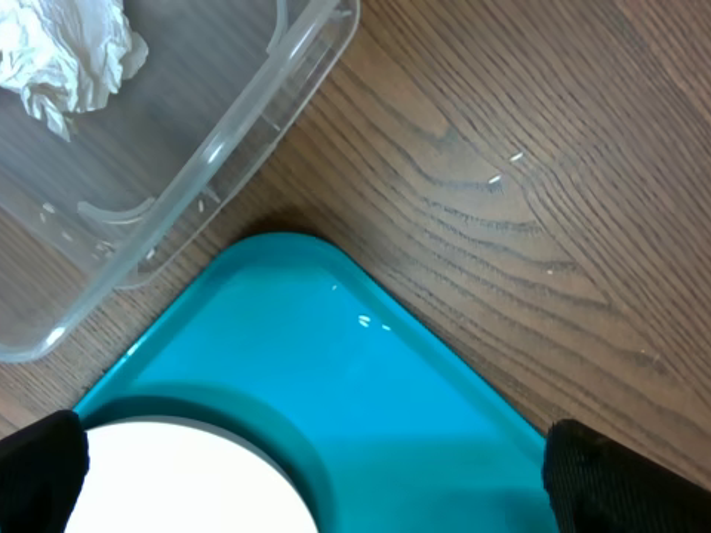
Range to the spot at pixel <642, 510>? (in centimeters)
The camera is 7.2 centimeters from the spot at pixel <642, 510>.

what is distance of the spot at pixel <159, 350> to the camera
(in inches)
About 10.3 inches.

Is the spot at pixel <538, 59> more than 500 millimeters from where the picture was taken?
no

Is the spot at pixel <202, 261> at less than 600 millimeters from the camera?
yes

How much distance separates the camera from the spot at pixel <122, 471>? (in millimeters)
About 265 millimeters.

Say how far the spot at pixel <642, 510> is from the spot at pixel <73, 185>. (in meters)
Roughly 0.262 meters in a straight line.

